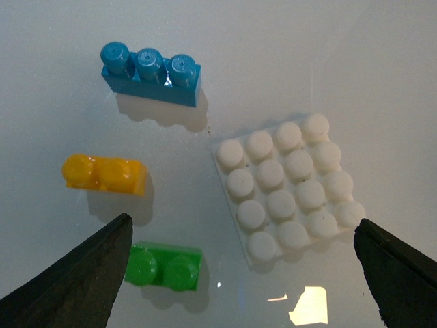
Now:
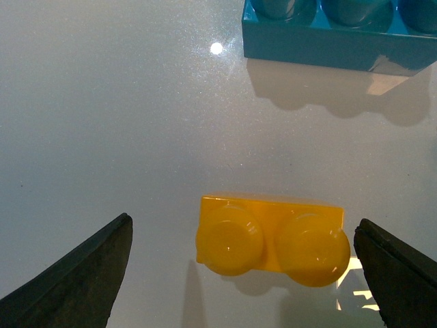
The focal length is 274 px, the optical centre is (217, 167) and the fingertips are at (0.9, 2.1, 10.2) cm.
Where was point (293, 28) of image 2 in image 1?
[125, 79]
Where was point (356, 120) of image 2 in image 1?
[171, 128]
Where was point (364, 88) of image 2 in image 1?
[174, 111]
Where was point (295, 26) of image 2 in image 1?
[125, 79]
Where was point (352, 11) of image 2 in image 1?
[148, 74]
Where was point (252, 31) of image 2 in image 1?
[109, 80]
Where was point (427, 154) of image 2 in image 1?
[205, 146]
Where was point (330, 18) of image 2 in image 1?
[140, 77]
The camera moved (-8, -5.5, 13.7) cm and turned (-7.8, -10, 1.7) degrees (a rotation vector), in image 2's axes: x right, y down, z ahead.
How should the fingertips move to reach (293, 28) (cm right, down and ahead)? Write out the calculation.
In image 1: (125, 79)
Lens distortion: small
Without the rotation = (125, 79) rotated by (7.8, 10, -1.7) degrees = (169, 43)
Shift in x = 169 − 293 = -124 px
Pixels from centre = 169 − 217 = -48 px
Depth = (focal length × move right − pixels from centre × move ahead) / shift = (274 × (-8) − (-48) × 13.7) / (-124) = (-2192 − (-657.6)) / (-124) = -1534.4 / (-124) = 12.4 cm
Right of the camera = (x − centre x) × depth / focal length = (293 − 217) × 12.4 / 274 = 3.4 cm
Down from the camera = (y − centre y) × depth / focal length = (28 − 167) × 12.4 / 274 = -6.3 cm
Offset = (right, down, depth) − fingertips = (3.4, -6.3, 12.4) − (0.9, 2.1, 10.2) = (2.5, -8.4, 2.2) cm
If I closed now, would that point be between the fingertips? no
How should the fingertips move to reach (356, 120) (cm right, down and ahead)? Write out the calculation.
In image 1: (171, 128)
Lens distortion: small
Without the rotation = (171, 128) rotated by (7.8, 10, -1.7) degrees = (217, 90)
Shift in x = 217 − 356 = -139 px
Pixels from centre = 217 − 217 = 0 px
Depth = (focal length × move right − pixels from centre × move ahead) / shift = (274 × (-8) − 0 × 13.7) / (-139) = (-2192 − 0) / (-139) = -2192 / (-139) = 15.8 cm
Right of the camera = (x − centre x) × depth / focal length = (356 − 217) × 15.8 / 274 = 8.0 cm
Down from the camera = (y − centre y) × depth / focal length = (120 − 167) × 15.8 / 274 = -2.7 cm
Offset = (right, down, depth) − fingertips = (8.0, -2.7, 15.8) − (0.9, 2.1, 10.2) = (7.1, -4.8, 5.6) cm
If I closed now, would that point be between the fingertips? no
